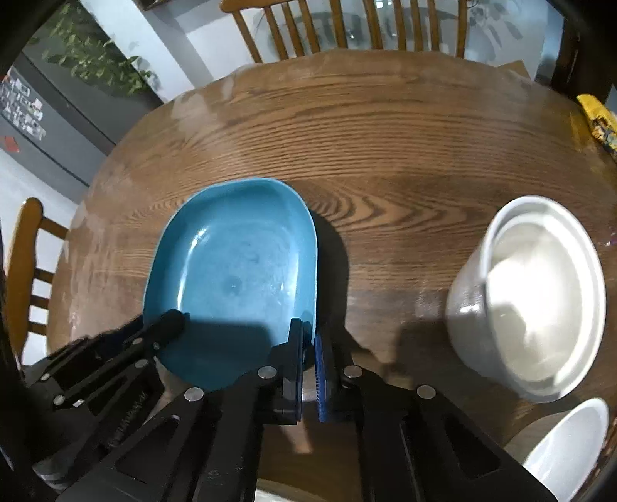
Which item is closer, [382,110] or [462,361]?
[462,361]

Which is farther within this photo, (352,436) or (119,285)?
(119,285)

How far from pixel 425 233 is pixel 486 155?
10.2 centimetres

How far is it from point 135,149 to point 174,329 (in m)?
0.334

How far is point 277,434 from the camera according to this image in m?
0.116

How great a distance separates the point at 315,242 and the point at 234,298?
0.213 feet

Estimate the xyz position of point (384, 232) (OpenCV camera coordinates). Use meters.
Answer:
(0.048, -0.020, 0.141)

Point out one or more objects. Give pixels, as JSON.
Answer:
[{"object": "shallower white bowl", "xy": [566, 447]}, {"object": "deep white bowl", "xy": [539, 294]}]

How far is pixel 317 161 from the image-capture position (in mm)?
170

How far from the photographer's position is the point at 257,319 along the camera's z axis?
139 millimetres

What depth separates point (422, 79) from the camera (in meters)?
0.179

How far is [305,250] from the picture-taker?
0.139m

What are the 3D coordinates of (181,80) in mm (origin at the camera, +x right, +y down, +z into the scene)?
(-597, -873, 764)

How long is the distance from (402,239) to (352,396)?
99 millimetres

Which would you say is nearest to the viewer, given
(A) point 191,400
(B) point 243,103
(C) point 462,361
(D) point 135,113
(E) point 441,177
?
(A) point 191,400

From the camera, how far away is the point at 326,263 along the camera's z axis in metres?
0.143

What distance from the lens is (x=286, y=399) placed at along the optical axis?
0.226 feet

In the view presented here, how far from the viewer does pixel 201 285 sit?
15.4 cm
